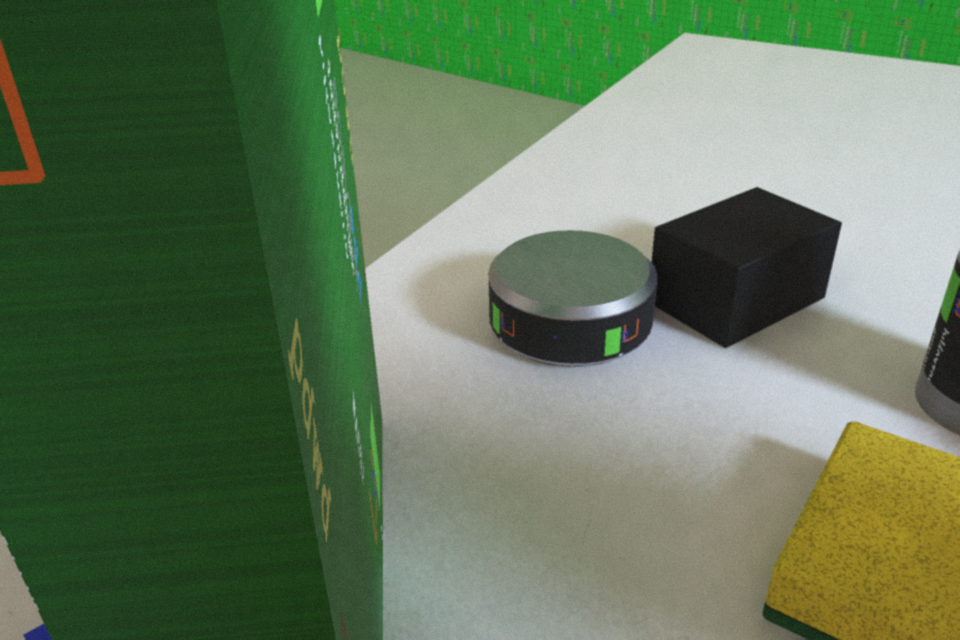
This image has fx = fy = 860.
Which is closer: the spot at (x=529, y=537), the can near (x=571, y=297)?
Answer:
The spot at (x=529, y=537)
Along the viewing direction, how far away is the spot at (x=656, y=102)?
Answer:
Roughly 28.7 inches
So how far away from us is the box near (x=743, y=264) in this picture?
Answer:
Roughly 16.0 inches
Quick one: depth of the spot at (x=933, y=560)?
Answer:
Roughly 11.2 inches
How far into the scene is the spot at (x=7, y=443), counting from the camera?
Answer:
Roughly 5.3 inches
The spot at (x=215, y=381) is how far from the camera?
Answer:
Roughly 5.2 inches
Could you estimate how far the spot at (x=255, y=67) is from the camera?
Answer:
Roughly 4.9 inches
How much distance separates the camera from the spot at (x=859, y=488)?
Answer:
Roughly 12.3 inches
